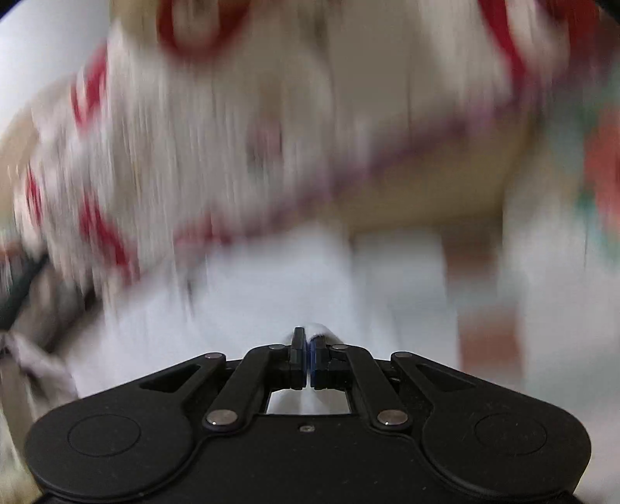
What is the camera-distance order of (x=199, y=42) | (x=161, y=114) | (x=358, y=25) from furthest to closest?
1. (x=161, y=114)
2. (x=199, y=42)
3. (x=358, y=25)

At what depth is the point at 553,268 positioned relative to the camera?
0.273 m

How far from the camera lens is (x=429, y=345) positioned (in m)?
0.288

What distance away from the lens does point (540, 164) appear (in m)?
0.278

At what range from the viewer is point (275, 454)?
0.048m

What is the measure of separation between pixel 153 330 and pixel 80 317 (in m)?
0.288

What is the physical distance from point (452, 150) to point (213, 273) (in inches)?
16.86

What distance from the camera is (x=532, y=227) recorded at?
319 millimetres

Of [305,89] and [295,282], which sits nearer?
[305,89]

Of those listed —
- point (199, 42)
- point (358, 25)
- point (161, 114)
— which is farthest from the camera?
point (161, 114)

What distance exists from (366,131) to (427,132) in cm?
7.9

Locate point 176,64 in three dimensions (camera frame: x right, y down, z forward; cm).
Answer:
(-20.4, -32.4, 34.2)

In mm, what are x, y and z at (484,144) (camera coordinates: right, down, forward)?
(233, -160, 297)

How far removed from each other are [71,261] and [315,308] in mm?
896

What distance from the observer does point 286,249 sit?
1.555ft

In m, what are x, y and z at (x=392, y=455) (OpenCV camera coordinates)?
(0.017, 0.037, 0.046)

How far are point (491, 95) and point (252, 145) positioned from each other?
339 mm

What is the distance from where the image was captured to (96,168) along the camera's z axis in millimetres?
496

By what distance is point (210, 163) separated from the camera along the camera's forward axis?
17.15 inches

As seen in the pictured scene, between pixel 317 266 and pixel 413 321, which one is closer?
pixel 413 321

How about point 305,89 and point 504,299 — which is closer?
point 504,299

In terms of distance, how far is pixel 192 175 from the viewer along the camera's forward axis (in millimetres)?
456

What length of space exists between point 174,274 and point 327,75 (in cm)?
45.5
